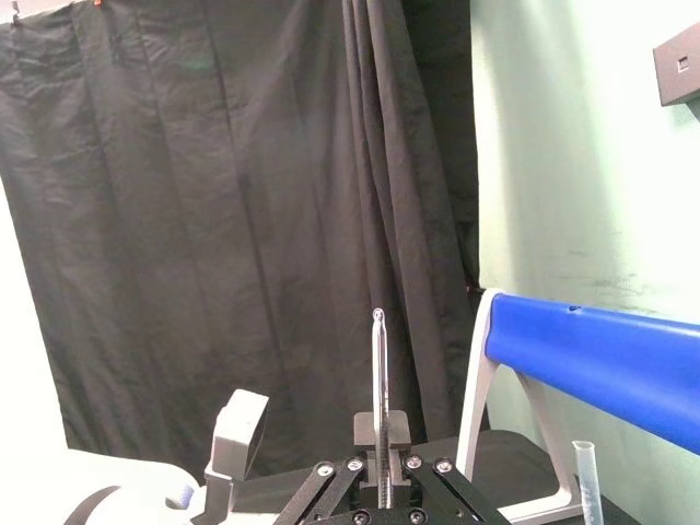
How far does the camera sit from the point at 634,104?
70.4 centimeters
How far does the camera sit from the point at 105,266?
122.1 centimeters
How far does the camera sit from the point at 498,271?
128.4 centimeters
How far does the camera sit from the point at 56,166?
122.3 centimeters
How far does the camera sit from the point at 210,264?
119.1 centimeters
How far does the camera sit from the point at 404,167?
86.0 centimeters
